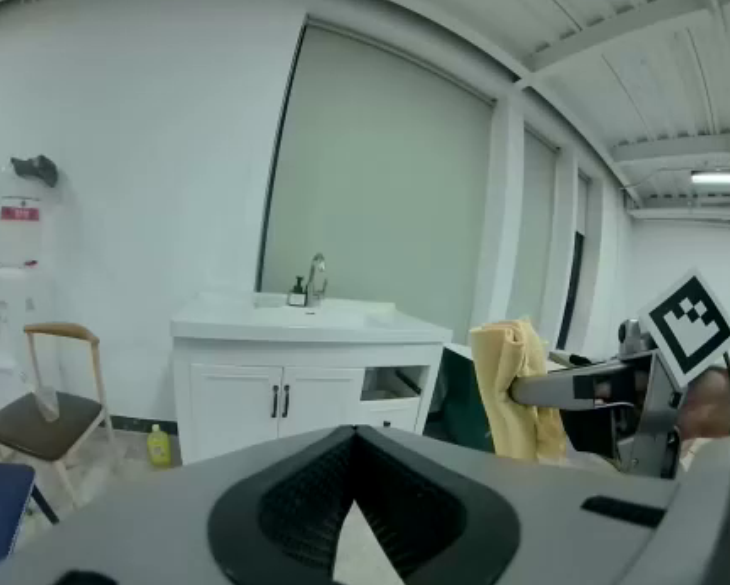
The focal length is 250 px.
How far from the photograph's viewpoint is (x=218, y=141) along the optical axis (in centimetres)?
99.9

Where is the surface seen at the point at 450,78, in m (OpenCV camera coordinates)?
(0.671, -1.634, 1.584)

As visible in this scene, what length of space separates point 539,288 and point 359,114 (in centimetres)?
216.6

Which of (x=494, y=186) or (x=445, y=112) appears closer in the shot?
(x=445, y=112)

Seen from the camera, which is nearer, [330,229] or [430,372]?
[430,372]

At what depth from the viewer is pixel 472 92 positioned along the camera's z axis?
5.486ft

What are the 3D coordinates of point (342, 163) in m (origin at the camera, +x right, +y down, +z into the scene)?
(-0.125, -0.742, 1.367)

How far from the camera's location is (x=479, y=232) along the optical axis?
183.5 cm

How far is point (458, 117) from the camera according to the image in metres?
1.651

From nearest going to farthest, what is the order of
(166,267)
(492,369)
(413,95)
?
(492,369) → (166,267) → (413,95)

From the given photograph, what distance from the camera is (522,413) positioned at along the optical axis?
0.656 ft

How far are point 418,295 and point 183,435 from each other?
57.72 inches

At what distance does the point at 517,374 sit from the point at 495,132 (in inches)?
89.57

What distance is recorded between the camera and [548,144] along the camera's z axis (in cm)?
207.7

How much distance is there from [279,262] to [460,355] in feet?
3.526

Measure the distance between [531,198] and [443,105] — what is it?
113.4cm

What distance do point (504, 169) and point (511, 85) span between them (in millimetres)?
819

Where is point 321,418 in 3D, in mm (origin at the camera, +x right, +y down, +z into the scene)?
(-153, 460, 862)

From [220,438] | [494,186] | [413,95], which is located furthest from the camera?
[494,186]

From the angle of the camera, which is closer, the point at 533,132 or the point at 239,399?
the point at 239,399

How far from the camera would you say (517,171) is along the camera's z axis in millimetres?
1750

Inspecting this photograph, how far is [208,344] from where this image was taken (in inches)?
26.62

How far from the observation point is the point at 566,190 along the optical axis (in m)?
2.104
